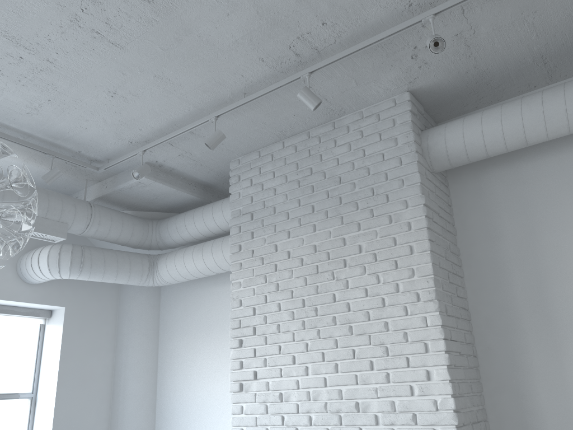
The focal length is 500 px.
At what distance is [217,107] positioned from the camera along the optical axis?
3528mm

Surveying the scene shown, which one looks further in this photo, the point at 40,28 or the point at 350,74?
the point at 350,74

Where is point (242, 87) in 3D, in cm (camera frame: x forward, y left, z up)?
(331, 29, 85)

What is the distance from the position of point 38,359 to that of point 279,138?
10.3ft

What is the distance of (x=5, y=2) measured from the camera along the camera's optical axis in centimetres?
253

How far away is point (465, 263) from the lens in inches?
137

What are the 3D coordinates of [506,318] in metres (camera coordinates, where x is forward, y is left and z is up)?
(3.24, -1.43, -0.67)

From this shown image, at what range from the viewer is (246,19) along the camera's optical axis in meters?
2.72

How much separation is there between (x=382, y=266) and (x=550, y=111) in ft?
4.47

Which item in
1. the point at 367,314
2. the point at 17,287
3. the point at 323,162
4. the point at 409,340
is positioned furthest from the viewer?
the point at 17,287

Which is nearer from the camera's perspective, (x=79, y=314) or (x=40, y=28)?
(x=40, y=28)

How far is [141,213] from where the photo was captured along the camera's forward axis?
5.03 metres

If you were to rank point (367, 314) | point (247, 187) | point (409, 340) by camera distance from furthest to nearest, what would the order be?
point (247, 187) > point (367, 314) > point (409, 340)

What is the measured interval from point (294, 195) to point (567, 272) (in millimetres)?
1899

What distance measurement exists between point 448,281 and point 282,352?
124 cm

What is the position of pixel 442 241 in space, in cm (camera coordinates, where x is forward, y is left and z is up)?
(329, -104, -17)

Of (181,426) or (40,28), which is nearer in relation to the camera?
(40,28)

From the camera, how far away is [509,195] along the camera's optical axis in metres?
3.42

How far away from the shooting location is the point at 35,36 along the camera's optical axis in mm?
2768

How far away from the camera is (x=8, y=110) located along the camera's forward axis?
3.45 m

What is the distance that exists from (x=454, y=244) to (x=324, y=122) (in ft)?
4.32

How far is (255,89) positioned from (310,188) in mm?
839

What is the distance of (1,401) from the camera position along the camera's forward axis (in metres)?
22.5
